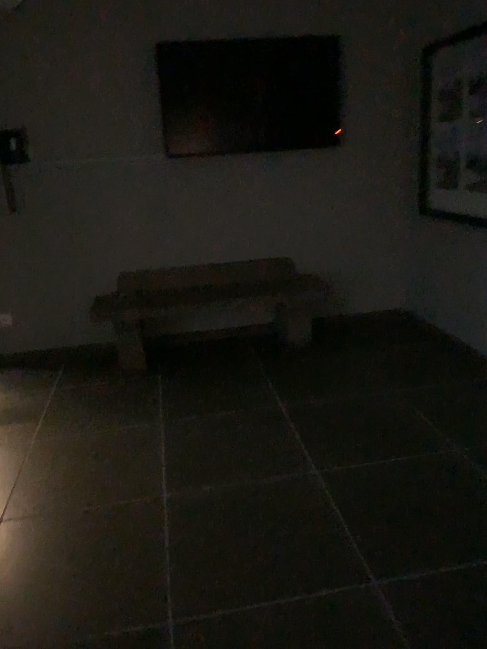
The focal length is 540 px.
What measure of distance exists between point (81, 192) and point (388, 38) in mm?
2457

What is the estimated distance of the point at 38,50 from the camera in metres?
3.55

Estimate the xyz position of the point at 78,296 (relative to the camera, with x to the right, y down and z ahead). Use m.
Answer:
(-1.24, -0.16, 4.06)

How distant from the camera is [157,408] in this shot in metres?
3.17

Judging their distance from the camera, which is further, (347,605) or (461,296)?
(461,296)

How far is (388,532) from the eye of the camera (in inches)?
79.9

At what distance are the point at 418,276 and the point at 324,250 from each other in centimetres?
76

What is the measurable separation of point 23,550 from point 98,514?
311 millimetres

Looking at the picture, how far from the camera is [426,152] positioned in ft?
12.6

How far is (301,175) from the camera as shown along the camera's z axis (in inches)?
159

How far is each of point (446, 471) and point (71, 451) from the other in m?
1.82

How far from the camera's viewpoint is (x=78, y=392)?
345cm

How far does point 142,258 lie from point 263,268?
0.92 m

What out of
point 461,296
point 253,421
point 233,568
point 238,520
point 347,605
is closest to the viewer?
point 347,605

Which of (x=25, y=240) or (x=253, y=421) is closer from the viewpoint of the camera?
(x=253, y=421)

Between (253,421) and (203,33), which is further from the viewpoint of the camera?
(203,33)

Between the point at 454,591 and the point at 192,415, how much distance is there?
165cm

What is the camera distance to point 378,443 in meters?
2.63

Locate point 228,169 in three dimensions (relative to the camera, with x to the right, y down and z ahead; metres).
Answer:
(-0.10, -1.09, 3.96)

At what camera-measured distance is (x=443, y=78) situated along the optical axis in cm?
353

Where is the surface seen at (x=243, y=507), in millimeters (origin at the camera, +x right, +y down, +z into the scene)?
(5, 788, 2236)

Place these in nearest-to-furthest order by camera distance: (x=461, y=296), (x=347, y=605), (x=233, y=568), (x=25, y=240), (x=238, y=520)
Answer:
(x=347, y=605)
(x=233, y=568)
(x=238, y=520)
(x=461, y=296)
(x=25, y=240)

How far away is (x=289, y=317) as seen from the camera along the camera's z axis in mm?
3926
